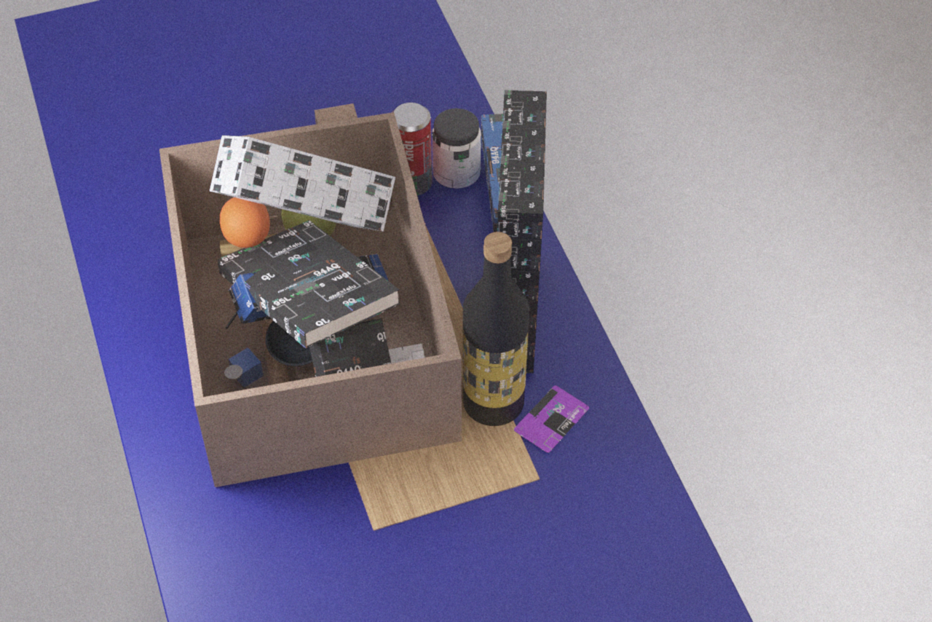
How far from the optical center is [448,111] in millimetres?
2079

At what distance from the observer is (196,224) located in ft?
6.700

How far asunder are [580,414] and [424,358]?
256 mm

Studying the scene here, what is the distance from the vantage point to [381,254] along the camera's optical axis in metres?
2.046

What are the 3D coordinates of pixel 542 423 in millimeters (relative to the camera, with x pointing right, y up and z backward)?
(94, -138, -1884)

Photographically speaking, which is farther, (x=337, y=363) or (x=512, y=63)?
(x=512, y=63)

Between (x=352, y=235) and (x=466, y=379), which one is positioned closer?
(x=466, y=379)

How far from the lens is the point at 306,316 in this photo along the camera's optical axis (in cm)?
178.4

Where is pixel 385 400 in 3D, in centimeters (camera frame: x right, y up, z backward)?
(-9.2, -10.2, -176.6)

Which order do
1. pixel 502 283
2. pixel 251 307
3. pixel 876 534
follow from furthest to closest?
pixel 876 534 → pixel 251 307 → pixel 502 283

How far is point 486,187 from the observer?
2.127 meters

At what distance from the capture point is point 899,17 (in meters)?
3.706

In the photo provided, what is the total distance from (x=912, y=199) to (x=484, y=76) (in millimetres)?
1003

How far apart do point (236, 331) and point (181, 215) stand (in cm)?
17.9

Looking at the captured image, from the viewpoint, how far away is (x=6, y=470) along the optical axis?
2.918 meters

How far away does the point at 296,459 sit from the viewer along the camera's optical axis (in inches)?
71.67

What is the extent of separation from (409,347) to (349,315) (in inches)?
4.18
